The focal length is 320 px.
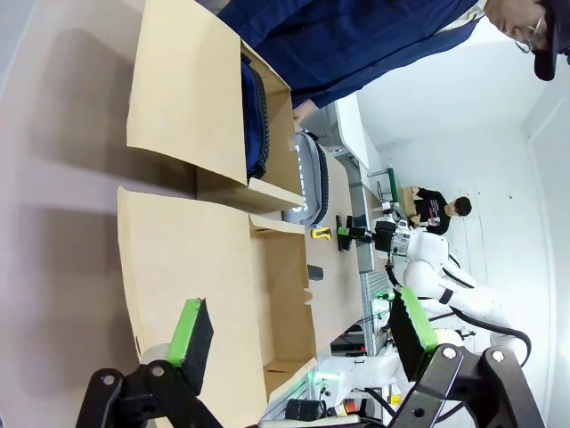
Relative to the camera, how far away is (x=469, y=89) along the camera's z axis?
254.3cm

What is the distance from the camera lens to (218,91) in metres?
0.360

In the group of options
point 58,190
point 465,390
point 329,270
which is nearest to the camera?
point 465,390

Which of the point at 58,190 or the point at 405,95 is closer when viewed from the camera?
the point at 58,190

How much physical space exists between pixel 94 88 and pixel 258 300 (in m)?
0.406

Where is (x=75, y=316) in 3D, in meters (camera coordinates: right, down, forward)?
(-0.191, 0.089, 0.243)

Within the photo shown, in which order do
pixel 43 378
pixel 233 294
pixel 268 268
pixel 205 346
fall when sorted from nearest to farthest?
pixel 205 346
pixel 43 378
pixel 233 294
pixel 268 268

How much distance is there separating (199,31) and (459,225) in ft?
11.604

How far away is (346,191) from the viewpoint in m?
1.222

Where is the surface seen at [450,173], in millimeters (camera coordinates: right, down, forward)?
(1863, -511, 3301)

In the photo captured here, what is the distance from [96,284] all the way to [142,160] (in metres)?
0.153

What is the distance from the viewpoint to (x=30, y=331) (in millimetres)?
198

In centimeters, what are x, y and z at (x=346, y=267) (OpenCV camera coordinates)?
(20.6, 16.3, 105.4)

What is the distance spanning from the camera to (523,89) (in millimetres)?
2374

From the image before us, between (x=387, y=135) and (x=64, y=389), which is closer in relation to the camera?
(x=64, y=389)

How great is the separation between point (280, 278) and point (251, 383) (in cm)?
25.5

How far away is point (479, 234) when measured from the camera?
311.4 centimetres

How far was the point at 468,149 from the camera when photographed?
126.92 inches

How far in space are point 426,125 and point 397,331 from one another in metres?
3.549

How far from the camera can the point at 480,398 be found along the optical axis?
8.3cm

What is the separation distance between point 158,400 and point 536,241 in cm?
391.9

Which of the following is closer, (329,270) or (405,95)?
(329,270)

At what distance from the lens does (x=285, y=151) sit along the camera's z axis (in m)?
0.577
